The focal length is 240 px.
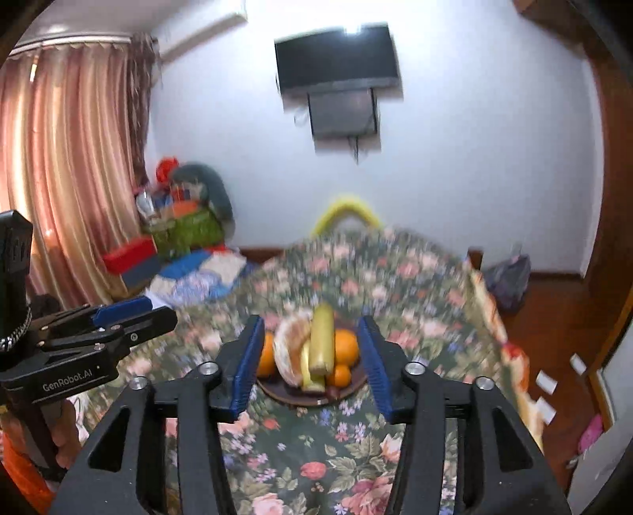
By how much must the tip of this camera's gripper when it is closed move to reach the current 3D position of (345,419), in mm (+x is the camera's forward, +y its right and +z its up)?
(137, 46, -164)

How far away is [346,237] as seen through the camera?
30.08 inches

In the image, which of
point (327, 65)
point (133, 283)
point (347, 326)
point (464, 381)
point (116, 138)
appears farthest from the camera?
point (116, 138)

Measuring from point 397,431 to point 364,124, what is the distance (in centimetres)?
141.2

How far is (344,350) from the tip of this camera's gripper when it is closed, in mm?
224

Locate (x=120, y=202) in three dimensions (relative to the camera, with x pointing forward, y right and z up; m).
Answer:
(1.394, -1.414, 0.452)

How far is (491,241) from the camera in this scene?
1.329m

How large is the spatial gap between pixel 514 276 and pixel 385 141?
44.11 inches

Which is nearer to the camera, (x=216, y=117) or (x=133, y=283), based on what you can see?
(x=133, y=283)

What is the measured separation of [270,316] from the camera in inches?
19.80

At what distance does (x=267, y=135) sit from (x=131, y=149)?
1.235 m

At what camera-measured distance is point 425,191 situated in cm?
135.2

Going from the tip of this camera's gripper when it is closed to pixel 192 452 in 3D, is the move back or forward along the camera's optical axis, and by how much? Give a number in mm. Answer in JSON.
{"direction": "back", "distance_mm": 86}

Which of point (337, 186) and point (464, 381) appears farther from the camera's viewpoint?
point (337, 186)

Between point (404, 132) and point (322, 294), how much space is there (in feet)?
3.923

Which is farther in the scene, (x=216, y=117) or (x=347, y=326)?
(x=216, y=117)

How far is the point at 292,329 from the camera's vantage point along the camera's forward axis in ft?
1.088

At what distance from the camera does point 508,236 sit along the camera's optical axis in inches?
49.98

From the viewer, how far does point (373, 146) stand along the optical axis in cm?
132.7

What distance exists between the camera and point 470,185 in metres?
1.231

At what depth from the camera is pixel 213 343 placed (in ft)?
1.338

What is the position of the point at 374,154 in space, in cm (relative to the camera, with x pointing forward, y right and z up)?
(134.9, 39.2, 65.6)

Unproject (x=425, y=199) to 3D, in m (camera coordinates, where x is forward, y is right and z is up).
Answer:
(1.374, 0.722, 0.396)

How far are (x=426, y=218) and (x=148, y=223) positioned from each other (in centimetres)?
195.8

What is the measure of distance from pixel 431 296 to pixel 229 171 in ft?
5.392

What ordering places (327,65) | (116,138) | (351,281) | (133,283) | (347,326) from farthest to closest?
(116,138)
(327,65)
(133,283)
(351,281)
(347,326)

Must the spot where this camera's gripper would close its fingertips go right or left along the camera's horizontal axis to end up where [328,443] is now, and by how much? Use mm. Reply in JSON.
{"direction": "right", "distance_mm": 22}
